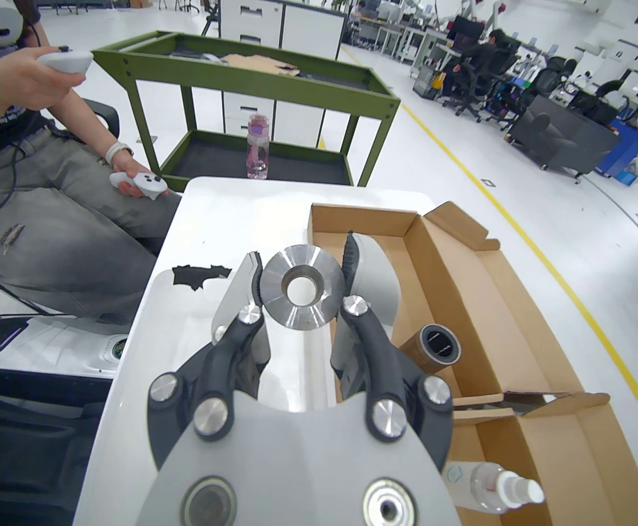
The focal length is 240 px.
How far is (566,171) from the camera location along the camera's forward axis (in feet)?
9.40

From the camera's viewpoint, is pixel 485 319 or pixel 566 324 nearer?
pixel 485 319

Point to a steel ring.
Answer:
(302,294)

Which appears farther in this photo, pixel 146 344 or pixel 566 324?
pixel 566 324

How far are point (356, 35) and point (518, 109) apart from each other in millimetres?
3801

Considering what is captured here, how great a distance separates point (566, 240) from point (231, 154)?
8.310ft

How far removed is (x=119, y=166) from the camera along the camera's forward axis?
0.54m

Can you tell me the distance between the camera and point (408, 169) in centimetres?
200.7

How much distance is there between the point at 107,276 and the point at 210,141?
73.4cm

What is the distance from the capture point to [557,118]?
8.042 ft

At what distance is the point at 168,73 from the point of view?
1.693 ft

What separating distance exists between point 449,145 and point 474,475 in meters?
3.09

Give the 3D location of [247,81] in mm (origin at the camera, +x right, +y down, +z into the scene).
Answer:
(-146, -394, 531)

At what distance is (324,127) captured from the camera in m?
2.37

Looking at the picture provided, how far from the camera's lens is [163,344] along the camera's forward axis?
0.30 m

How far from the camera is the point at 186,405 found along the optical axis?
69 mm

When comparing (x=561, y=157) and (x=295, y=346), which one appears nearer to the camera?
(x=295, y=346)

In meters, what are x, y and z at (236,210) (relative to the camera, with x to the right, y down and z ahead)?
(-0.159, -0.090, 0.500)
